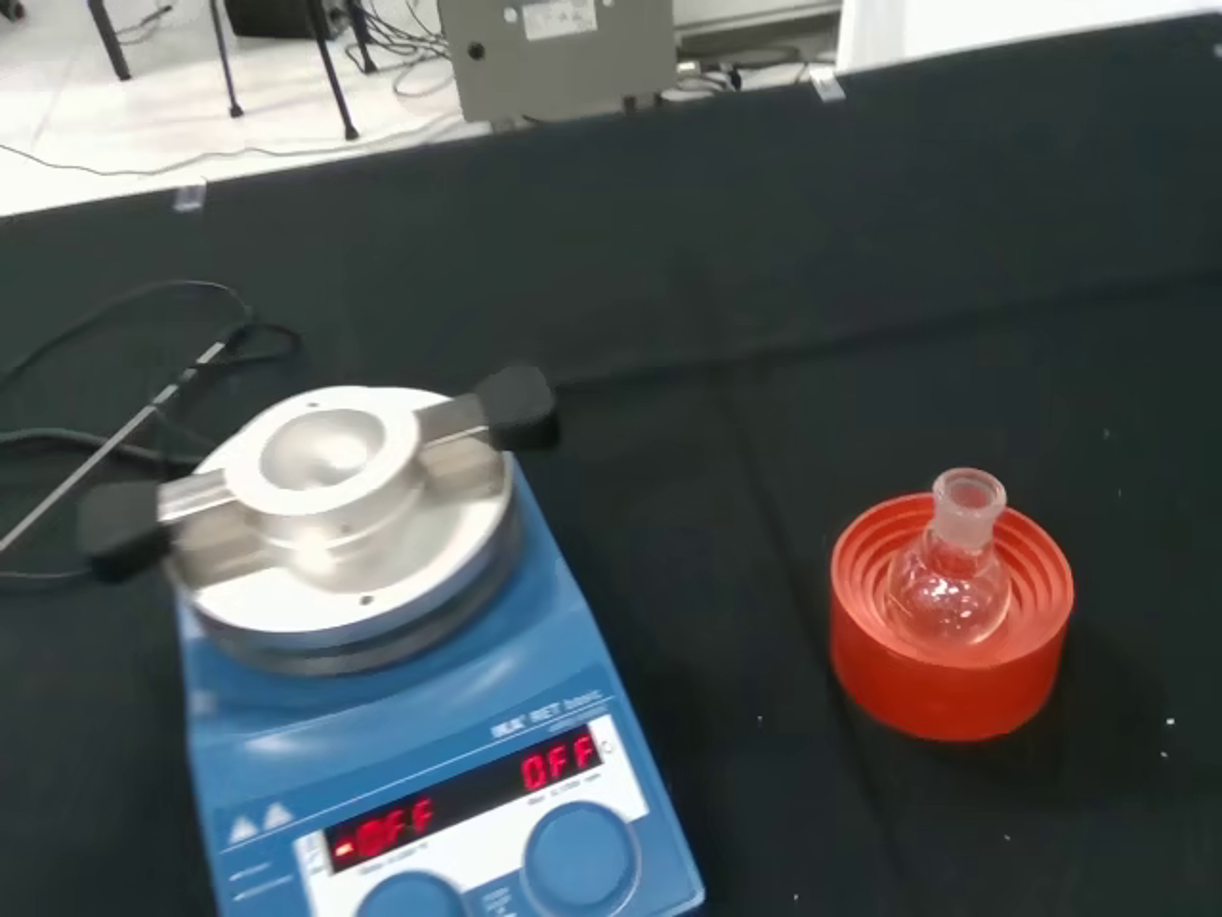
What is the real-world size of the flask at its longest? 71 mm.
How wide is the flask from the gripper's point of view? 43 mm.
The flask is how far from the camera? 464 mm.
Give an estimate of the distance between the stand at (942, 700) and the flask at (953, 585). 45 mm.
